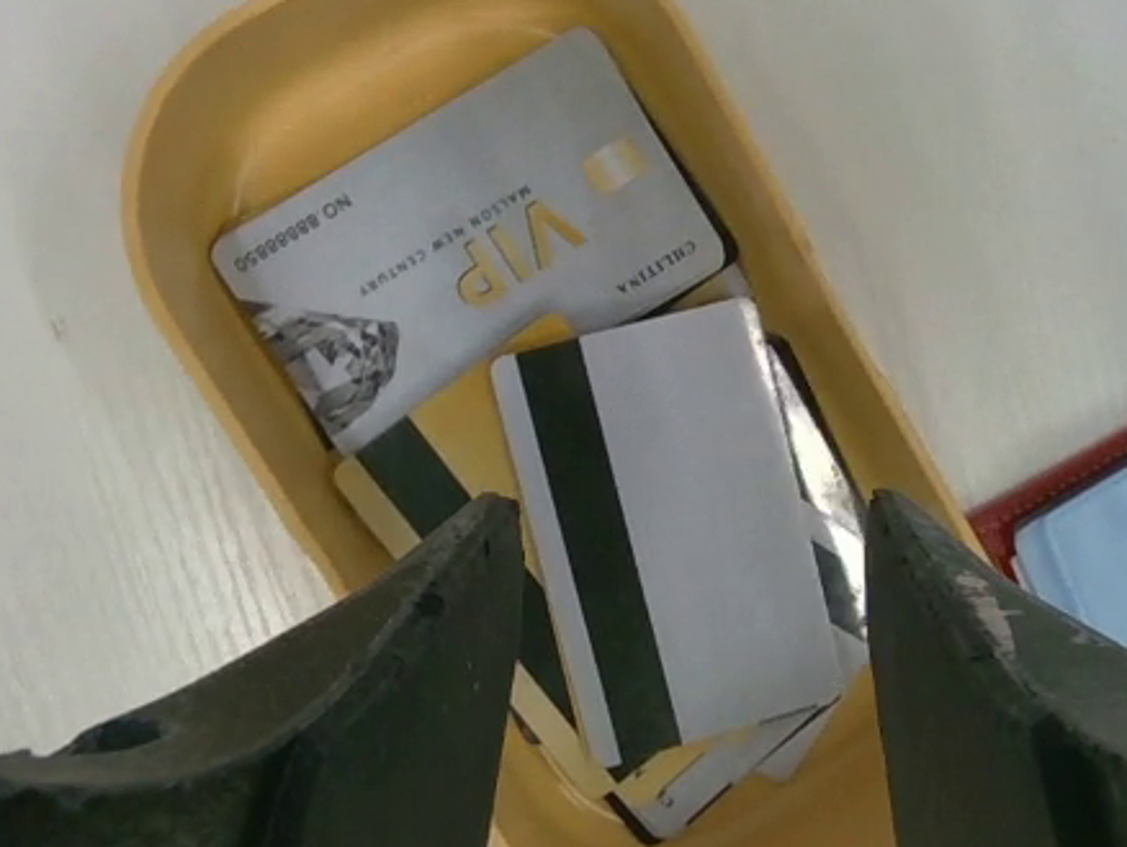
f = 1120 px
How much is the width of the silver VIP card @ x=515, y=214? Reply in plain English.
Just about 46 mm.
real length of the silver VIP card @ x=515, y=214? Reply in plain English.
Roughly 89 mm at its longest.
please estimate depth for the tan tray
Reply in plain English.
The camera is 220 mm from the tan tray.
